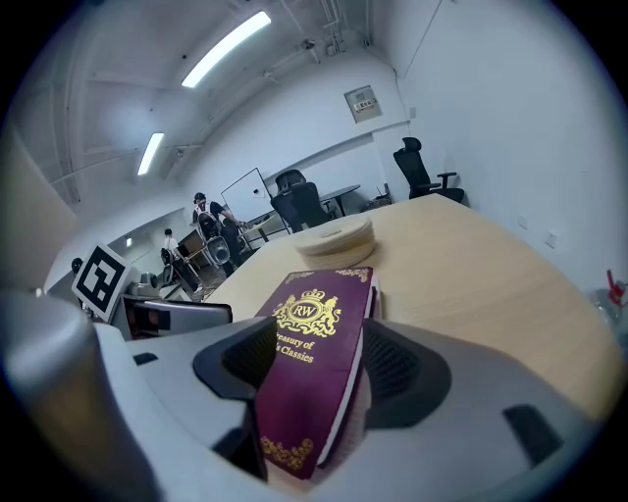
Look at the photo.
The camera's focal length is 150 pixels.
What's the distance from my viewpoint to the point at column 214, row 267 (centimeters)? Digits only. 426.4
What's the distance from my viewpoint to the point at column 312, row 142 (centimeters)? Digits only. 222.0
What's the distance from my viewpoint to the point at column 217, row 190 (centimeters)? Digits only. 304.6
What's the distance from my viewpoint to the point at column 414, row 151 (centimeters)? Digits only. 133.1
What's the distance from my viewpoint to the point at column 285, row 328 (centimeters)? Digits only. 15.6
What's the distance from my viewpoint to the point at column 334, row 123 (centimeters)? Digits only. 198.5
